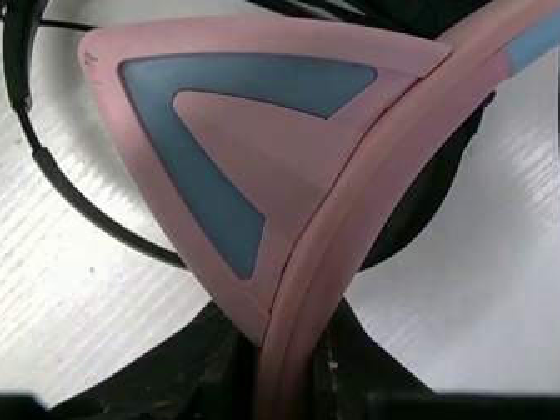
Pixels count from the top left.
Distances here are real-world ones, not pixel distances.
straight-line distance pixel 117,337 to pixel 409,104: 21 cm
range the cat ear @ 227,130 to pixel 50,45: 18 cm
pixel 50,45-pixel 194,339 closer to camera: pixel 194,339
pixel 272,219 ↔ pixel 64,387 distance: 20 cm
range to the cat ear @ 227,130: 9 cm
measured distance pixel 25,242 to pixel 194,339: 17 cm
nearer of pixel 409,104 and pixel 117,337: pixel 409,104
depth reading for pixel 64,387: 27 cm
